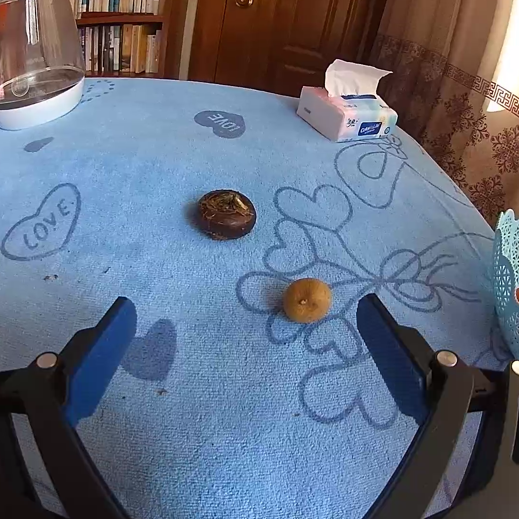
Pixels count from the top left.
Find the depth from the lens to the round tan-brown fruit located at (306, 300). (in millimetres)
Approximately 154 millimetres
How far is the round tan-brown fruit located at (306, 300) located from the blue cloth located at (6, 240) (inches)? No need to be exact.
Approximately 8 inches
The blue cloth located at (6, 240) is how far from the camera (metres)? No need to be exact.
Approximately 0.16 metres
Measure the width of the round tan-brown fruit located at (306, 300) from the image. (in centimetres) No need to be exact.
Approximately 3 centimetres
